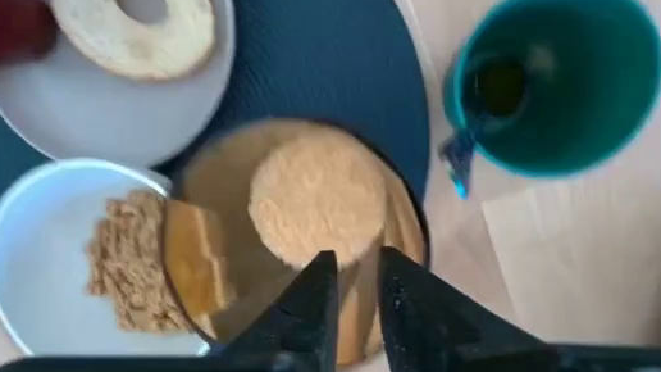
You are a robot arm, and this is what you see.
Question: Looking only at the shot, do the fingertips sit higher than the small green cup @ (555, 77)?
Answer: No

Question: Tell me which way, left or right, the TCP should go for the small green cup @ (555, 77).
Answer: Right

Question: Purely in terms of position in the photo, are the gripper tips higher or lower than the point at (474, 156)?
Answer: Lower

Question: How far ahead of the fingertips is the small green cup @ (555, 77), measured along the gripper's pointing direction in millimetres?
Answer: 144 mm

